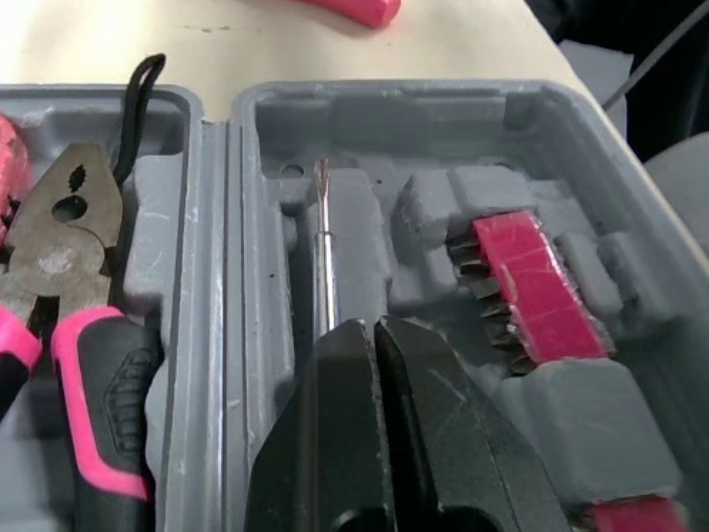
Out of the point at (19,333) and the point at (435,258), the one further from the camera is the point at (435,258).
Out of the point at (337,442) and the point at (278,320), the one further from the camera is the point at (278,320).
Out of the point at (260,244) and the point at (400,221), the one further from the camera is the point at (400,221).
